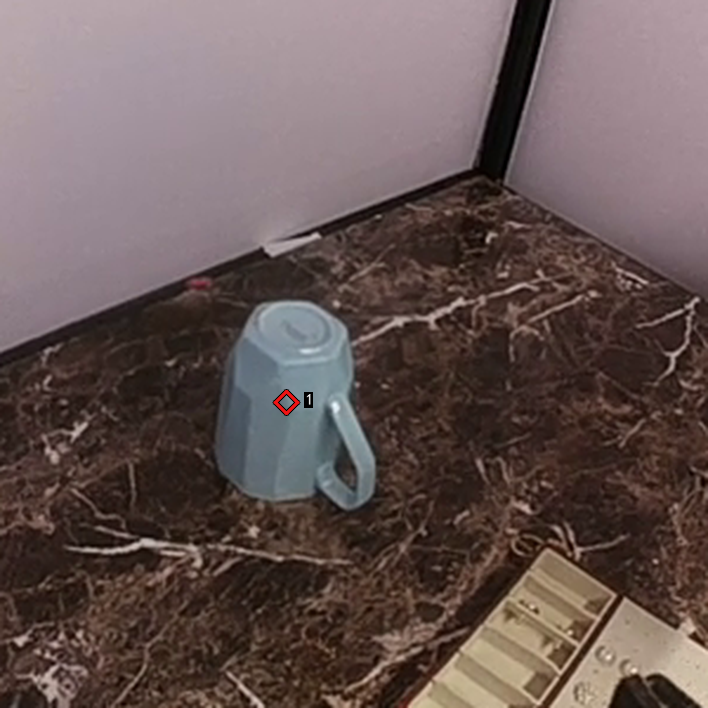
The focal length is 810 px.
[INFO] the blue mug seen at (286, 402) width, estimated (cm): 8.1
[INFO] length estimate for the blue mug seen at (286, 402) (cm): 12.6
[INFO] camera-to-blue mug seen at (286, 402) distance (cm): 45.9
